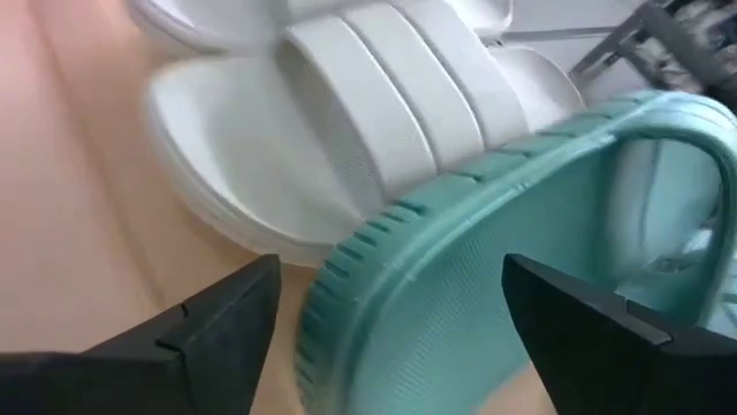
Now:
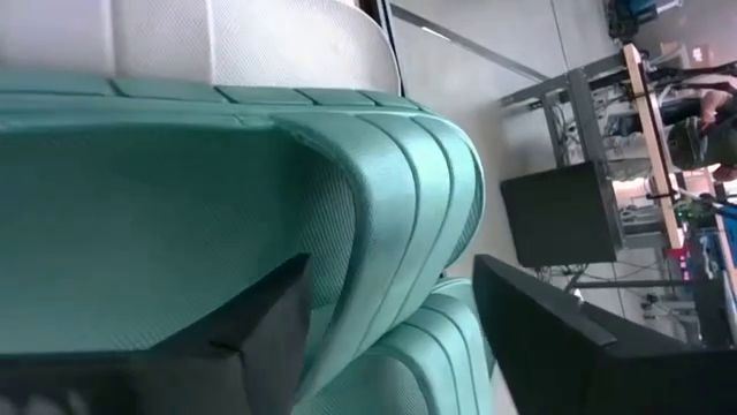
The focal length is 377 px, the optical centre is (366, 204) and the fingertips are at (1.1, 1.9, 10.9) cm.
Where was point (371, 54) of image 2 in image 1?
[539, 75]
